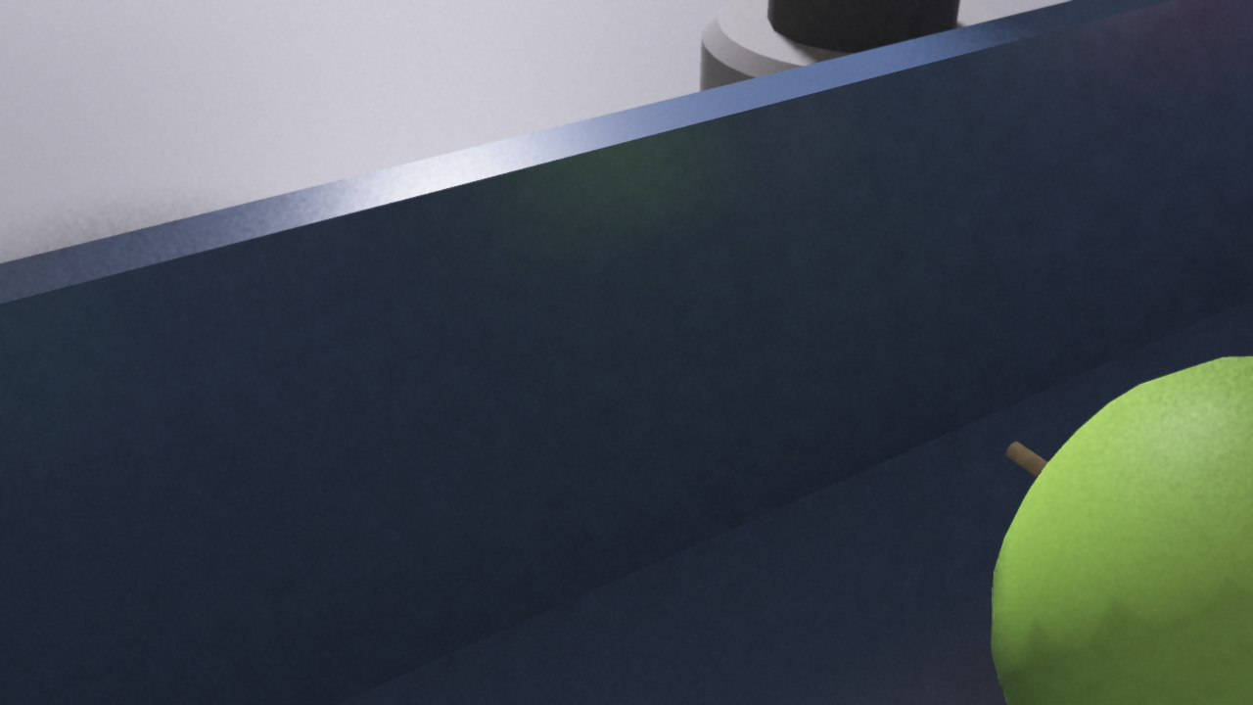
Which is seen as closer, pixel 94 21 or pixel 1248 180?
pixel 1248 180

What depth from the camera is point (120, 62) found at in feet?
1.277

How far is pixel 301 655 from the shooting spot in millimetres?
165

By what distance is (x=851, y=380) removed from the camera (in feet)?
0.661

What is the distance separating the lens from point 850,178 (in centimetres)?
17.9

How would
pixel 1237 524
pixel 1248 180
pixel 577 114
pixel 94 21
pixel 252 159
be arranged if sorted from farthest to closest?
1. pixel 94 21
2. pixel 577 114
3. pixel 252 159
4. pixel 1248 180
5. pixel 1237 524

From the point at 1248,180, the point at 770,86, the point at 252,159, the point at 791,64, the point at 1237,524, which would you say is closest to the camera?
the point at 1237,524

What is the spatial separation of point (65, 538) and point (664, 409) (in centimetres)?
8.0

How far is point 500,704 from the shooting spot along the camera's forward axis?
0.172 m

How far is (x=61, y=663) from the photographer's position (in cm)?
14.5

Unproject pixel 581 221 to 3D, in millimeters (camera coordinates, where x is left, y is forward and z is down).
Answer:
(6, 156, -16)

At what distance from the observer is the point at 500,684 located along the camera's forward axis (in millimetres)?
175

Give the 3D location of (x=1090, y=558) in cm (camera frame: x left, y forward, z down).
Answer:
(-4.8, 12.9, 2.1)

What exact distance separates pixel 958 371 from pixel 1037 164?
0.124 feet

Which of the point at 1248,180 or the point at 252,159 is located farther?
the point at 252,159

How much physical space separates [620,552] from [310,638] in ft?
0.159

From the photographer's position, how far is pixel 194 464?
0.142 m

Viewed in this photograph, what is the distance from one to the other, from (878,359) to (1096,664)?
82 mm

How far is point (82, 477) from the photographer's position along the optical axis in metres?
0.135

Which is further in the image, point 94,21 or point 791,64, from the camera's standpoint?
point 94,21

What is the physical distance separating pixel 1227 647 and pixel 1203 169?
5.37 inches

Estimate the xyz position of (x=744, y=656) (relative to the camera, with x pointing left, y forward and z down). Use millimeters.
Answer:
(-17, 180, 43)

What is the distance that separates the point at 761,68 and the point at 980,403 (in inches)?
4.19
